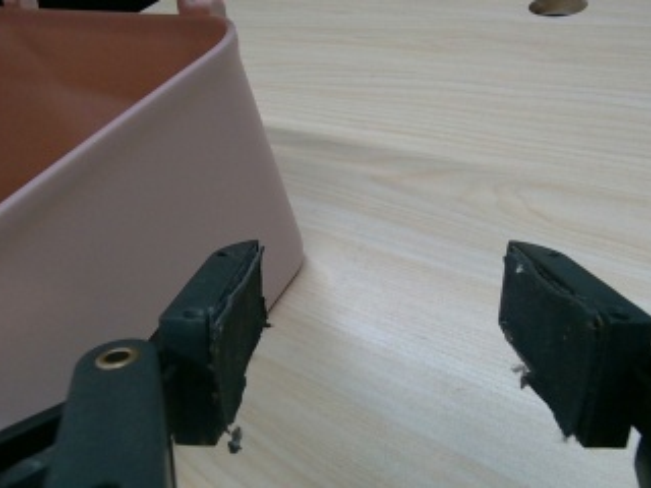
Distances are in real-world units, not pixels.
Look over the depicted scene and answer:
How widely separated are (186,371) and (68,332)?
8.2cm

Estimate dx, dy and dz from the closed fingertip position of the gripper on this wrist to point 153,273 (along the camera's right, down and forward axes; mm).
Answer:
(-72, 4, 42)

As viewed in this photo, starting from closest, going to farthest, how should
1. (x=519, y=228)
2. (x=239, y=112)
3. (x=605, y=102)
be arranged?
(x=239, y=112), (x=519, y=228), (x=605, y=102)

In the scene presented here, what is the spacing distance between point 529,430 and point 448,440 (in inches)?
1.23

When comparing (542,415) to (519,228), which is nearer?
(542,415)

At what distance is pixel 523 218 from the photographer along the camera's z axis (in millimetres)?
237

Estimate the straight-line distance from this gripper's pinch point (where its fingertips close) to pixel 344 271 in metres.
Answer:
0.127

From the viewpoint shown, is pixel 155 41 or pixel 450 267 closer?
pixel 155 41

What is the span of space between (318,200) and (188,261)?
129 millimetres

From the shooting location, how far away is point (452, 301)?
0.695 ft

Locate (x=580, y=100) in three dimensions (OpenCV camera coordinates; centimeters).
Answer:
(17.5, -9.8, 29.5)

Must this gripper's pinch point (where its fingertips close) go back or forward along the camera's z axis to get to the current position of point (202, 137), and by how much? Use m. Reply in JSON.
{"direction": "forward", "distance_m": 0.043}

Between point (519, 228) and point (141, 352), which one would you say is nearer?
point (141, 352)

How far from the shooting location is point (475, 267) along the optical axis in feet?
0.729

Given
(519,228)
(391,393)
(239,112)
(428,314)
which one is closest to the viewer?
(239,112)

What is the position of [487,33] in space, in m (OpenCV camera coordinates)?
(0.145, -0.188, 0.388)

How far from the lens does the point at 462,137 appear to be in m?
0.295

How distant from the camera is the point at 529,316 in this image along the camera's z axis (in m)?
0.086

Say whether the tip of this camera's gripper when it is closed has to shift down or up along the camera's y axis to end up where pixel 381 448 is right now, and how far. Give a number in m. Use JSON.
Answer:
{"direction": "down", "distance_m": 0.075}

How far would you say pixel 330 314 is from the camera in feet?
0.729

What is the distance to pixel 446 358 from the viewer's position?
0.193 meters

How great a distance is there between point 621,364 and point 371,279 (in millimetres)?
165

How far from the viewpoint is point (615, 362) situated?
6.7 centimetres

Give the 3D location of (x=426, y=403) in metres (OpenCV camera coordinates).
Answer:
(0.042, 0.066, 0.182)

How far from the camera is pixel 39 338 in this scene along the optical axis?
126mm

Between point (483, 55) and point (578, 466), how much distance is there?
0.318 metres

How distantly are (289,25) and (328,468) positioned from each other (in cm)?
46.0
